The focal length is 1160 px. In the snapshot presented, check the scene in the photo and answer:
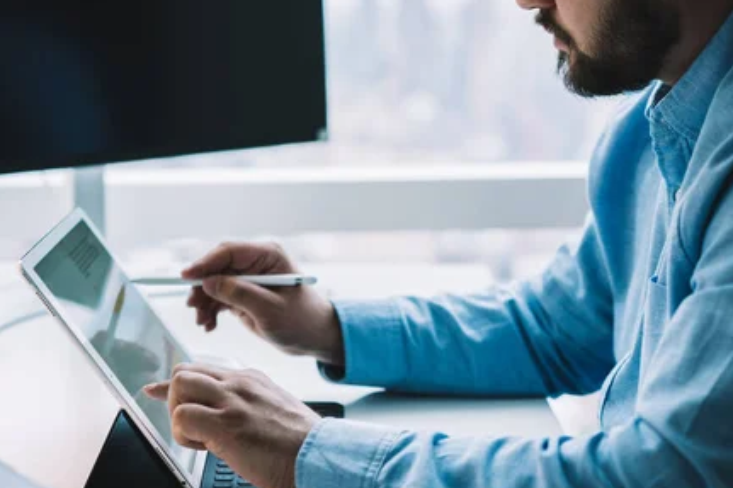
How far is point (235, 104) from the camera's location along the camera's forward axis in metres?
1.48

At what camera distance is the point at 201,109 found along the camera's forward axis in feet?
4.77

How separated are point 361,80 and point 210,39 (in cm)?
68

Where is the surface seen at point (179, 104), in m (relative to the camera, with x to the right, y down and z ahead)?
(-0.23, -0.17, 1.43)

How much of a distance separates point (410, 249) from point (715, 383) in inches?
53.0

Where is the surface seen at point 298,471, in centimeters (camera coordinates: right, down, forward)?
(-5, 17, 89)

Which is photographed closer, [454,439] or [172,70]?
[454,439]

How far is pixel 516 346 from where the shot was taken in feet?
4.19

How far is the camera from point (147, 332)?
1165mm

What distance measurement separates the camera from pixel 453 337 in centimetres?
127

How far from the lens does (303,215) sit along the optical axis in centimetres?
192

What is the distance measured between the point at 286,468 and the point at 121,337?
26 cm

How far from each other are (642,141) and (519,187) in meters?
0.71

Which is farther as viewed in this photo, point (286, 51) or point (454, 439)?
point (286, 51)

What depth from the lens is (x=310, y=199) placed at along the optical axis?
191 cm

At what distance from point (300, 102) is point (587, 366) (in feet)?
1.70

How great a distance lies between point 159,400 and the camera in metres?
1.05

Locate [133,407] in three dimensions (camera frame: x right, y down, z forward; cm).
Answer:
(-19, 13, 94)

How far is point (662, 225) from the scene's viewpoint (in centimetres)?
106

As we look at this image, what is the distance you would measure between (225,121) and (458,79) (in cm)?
74

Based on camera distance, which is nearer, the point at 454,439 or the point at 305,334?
the point at 454,439

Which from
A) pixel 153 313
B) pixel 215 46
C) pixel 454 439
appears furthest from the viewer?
pixel 215 46

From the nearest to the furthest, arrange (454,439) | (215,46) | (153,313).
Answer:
(454,439) → (153,313) → (215,46)
